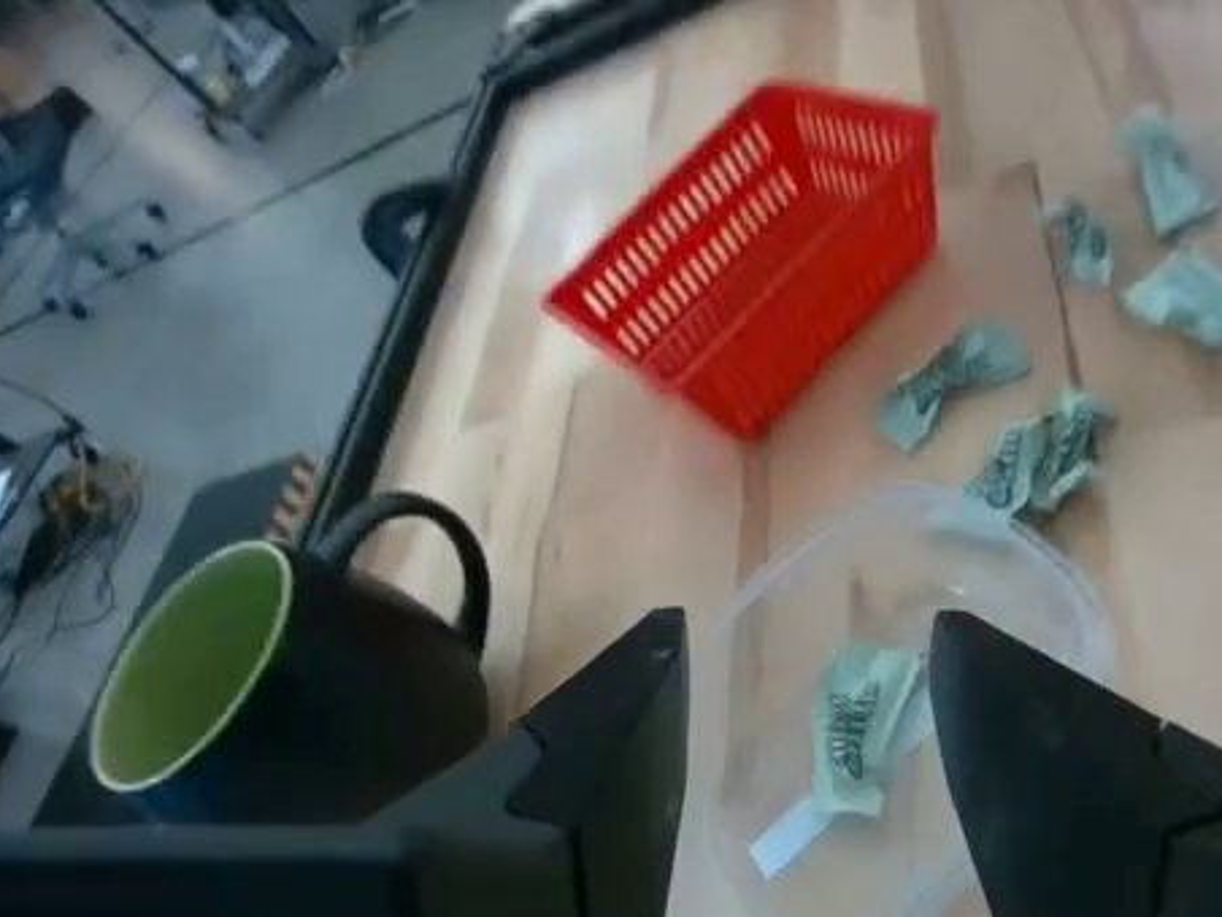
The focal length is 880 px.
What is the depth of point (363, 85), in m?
3.48
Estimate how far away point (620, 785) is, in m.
0.07
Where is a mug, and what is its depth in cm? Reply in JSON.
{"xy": [296, 701], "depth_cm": 26.0}
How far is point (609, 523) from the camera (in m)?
0.38
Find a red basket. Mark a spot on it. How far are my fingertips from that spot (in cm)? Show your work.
Where the fingertips would meet: pixel (813, 648), depth: about 11.0 cm
Red basket: pixel (739, 274), depth: about 41.9 cm
Ahead = object depth - fingertip depth = 41.9 - 11.0 = 30.9 cm
Right of the fingertips: about -0.7 cm
Down from the fingertips: about -12.5 cm
Total distance = sqrt(ahead^2 + right^2 + down^2) = sqrt(30.9^2 + (-0.7)^2 + (-12.5)^2) = 33.3 cm
